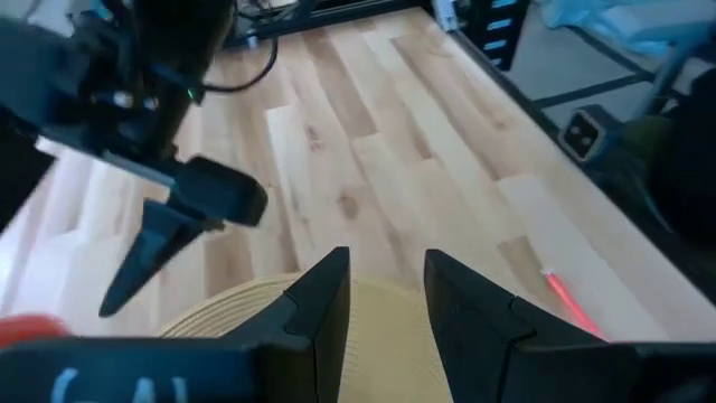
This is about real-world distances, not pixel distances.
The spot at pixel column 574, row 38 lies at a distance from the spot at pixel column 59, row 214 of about 317cm.
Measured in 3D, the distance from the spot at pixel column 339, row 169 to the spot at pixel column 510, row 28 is 60cm.
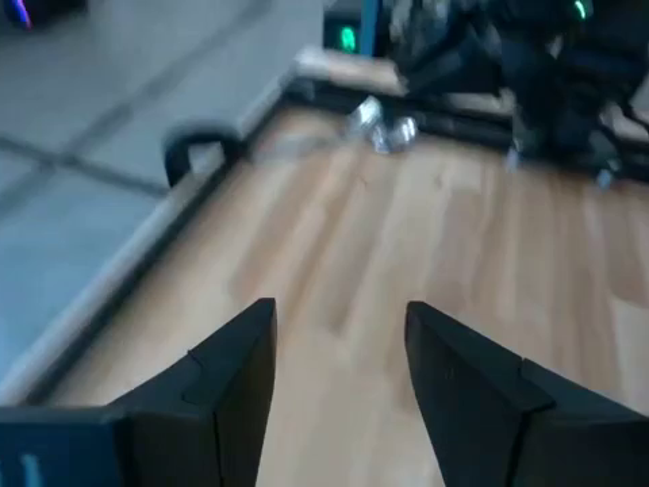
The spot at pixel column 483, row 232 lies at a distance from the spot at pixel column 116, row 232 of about 155cm.
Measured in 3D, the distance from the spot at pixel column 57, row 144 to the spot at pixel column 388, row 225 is 217cm.
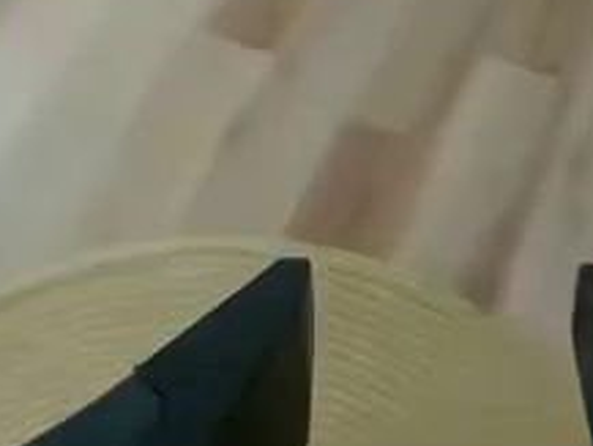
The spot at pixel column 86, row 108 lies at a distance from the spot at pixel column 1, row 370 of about 12cm.
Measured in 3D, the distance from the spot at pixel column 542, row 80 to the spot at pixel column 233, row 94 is 14cm.
